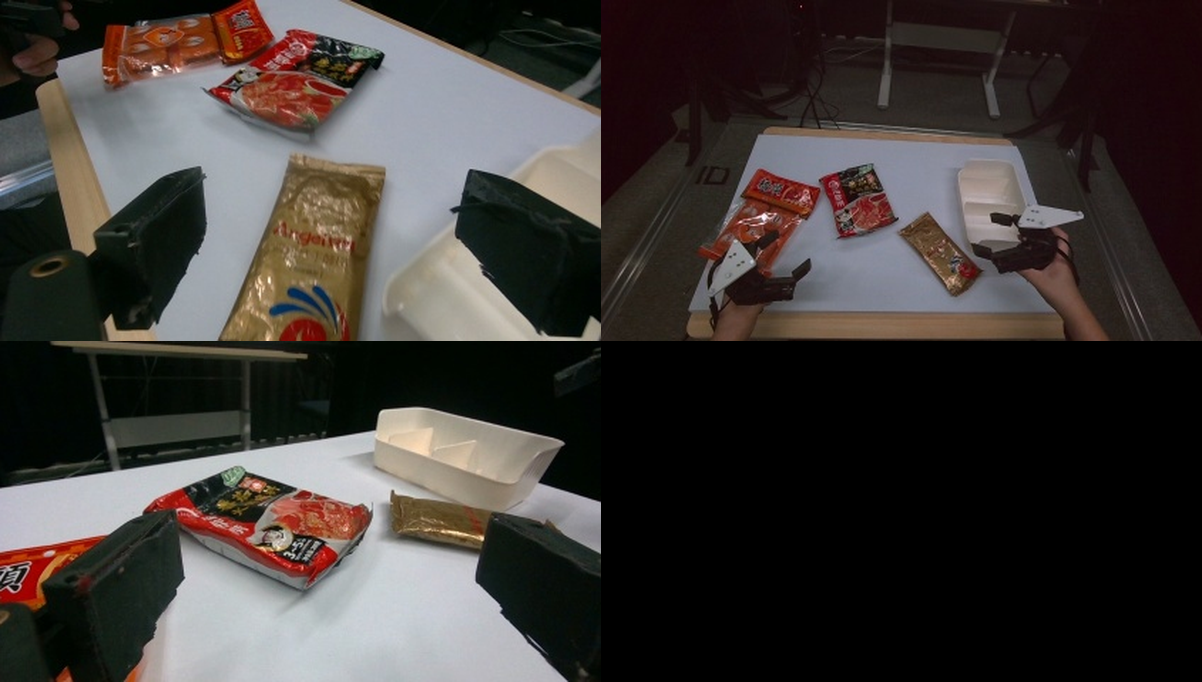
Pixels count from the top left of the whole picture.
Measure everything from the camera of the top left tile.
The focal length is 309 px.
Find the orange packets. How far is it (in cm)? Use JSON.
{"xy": [176, 37], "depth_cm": 49.0}
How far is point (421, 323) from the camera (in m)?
0.219
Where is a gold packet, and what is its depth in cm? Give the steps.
Position in the image: (312, 249)
Endpoints: (259, 246), (366, 265)
Size in the image = sqrt((366 - 259)^2 + (265 - 246)^2) = 109 px
Physical size ≈ 8.5 cm
Depth = focal length * physical size / size in the image = 309 * 8.5 / 109 = 24.1 cm
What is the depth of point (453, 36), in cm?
155.8
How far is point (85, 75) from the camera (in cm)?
46.5
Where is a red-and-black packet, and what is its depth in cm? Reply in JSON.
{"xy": [302, 80], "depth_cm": 37.0}
